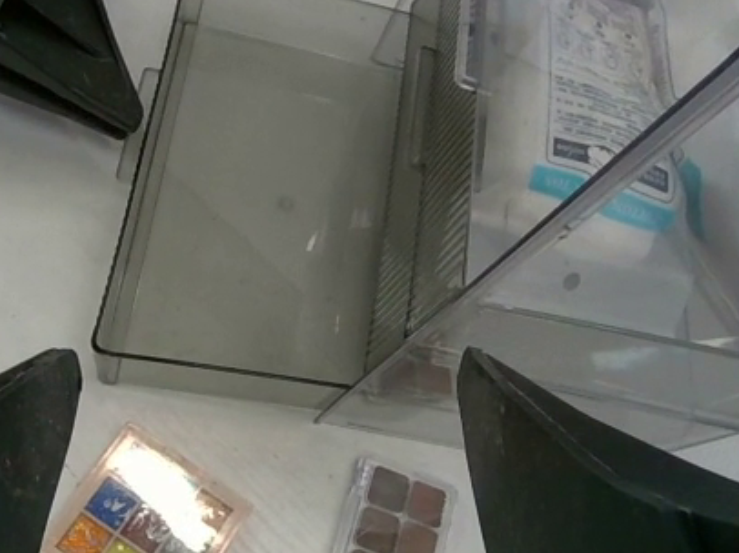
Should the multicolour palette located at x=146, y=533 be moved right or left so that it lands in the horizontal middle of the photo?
right
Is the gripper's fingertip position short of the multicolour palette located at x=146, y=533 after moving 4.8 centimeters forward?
no
